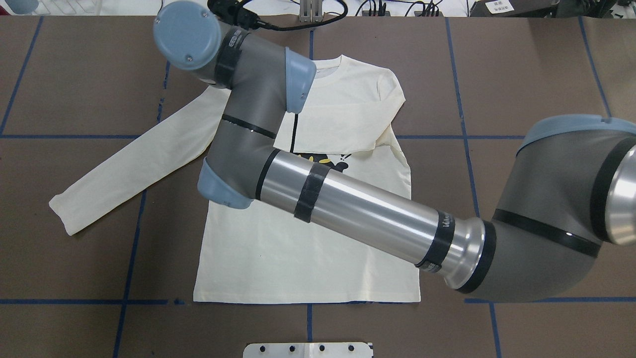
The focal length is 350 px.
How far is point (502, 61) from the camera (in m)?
0.986
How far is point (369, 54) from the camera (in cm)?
99.0
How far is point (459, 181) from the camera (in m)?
0.858
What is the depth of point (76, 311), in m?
0.739
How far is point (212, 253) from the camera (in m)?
0.790
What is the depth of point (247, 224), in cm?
81.2
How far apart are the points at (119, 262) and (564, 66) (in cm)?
126.4
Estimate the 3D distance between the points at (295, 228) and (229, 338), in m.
0.269
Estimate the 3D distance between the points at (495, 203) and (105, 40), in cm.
114.6
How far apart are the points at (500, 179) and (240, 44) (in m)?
0.717
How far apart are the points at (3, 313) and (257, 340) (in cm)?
54.2
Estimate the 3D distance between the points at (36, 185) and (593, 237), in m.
1.091
